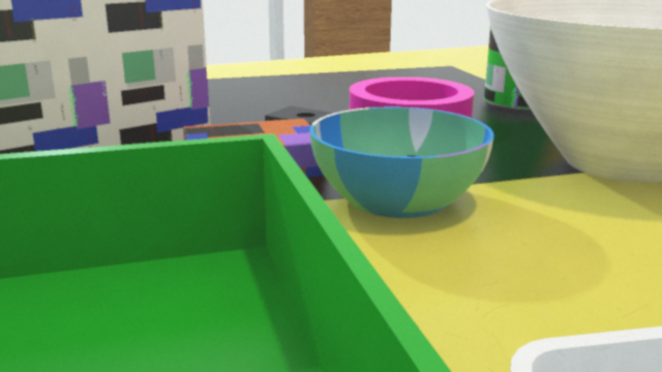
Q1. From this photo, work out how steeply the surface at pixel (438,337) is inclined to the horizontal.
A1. 0 deg

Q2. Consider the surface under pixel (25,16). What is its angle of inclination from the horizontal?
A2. 90 deg

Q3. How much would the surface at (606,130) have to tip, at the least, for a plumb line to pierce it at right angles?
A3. 54 deg

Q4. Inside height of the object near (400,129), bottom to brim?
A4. 38 mm

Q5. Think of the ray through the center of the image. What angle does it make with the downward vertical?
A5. 69 deg

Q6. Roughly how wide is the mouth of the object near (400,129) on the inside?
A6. 97 mm

